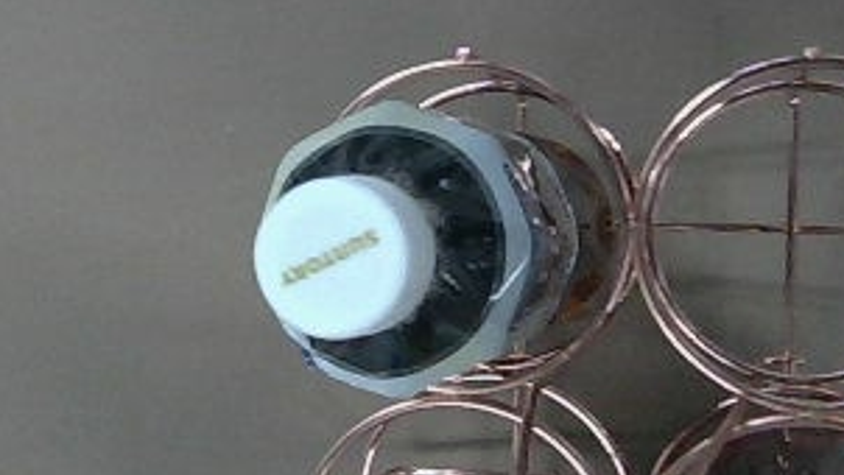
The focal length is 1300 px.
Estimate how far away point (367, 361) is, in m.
0.285
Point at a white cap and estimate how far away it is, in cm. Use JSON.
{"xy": [345, 247], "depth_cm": 26.1}
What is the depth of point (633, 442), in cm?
44.5
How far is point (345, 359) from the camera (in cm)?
28.7
